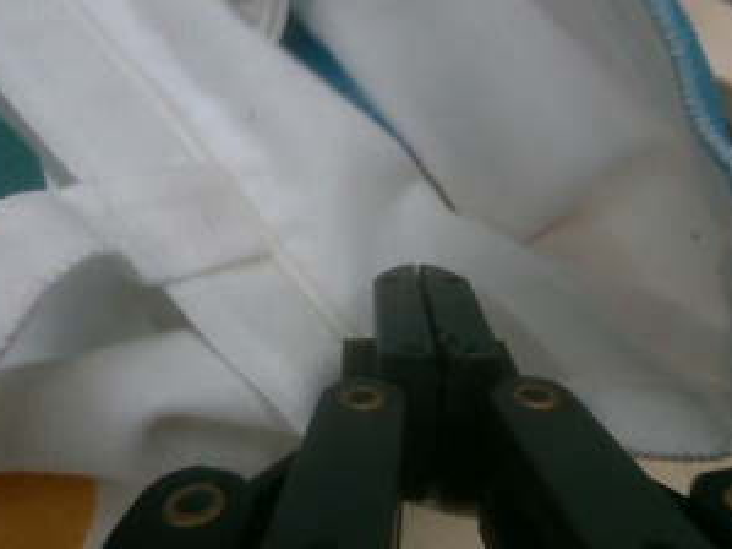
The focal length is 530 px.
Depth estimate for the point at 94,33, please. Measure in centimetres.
17.9 cm
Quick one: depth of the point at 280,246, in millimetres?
151 mm
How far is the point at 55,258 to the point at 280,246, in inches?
2.2 in
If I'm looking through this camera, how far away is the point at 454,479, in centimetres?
7.7 cm
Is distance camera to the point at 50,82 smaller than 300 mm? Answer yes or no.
yes
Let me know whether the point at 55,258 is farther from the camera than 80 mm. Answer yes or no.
yes
